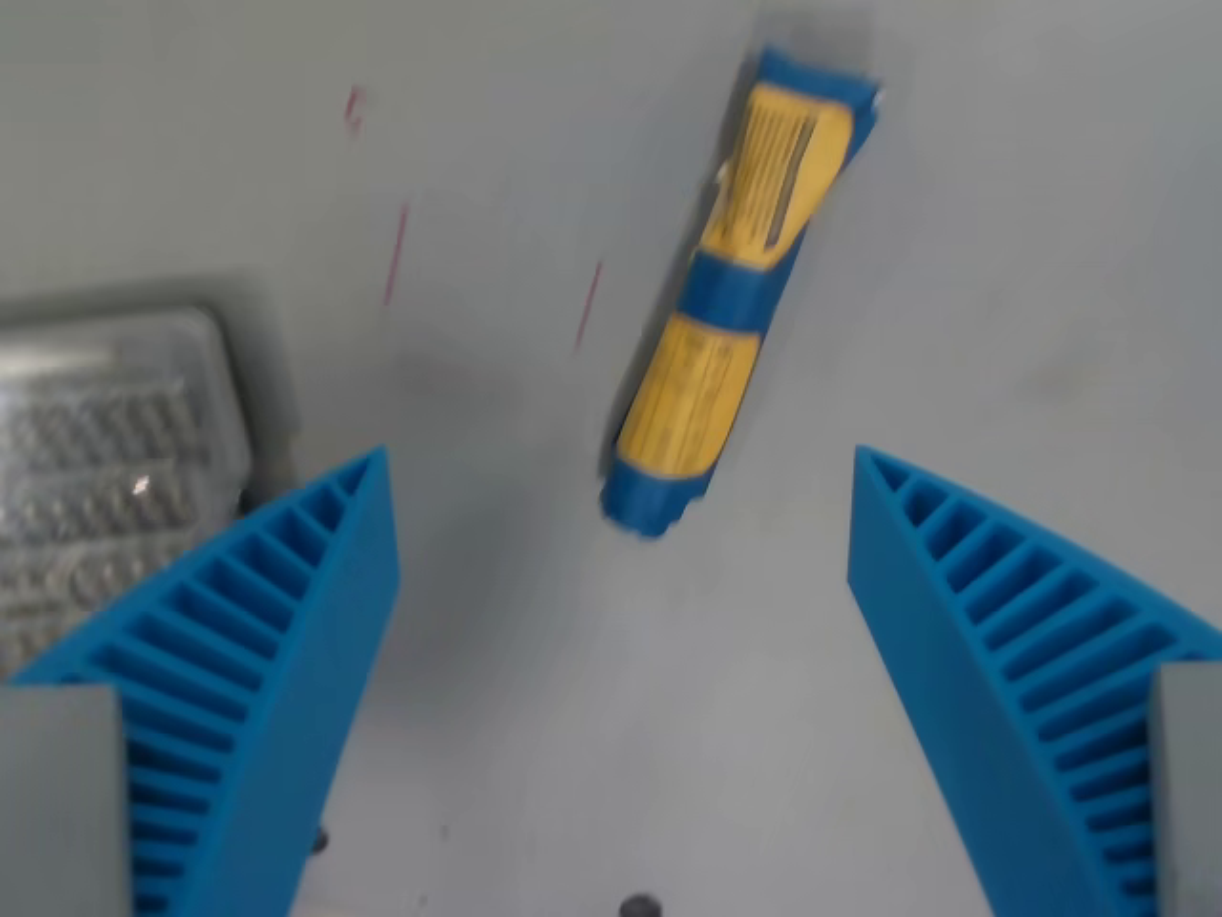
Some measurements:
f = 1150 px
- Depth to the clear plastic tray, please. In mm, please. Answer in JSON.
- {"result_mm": 379}
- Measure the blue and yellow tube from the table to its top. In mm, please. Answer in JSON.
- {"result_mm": 34}
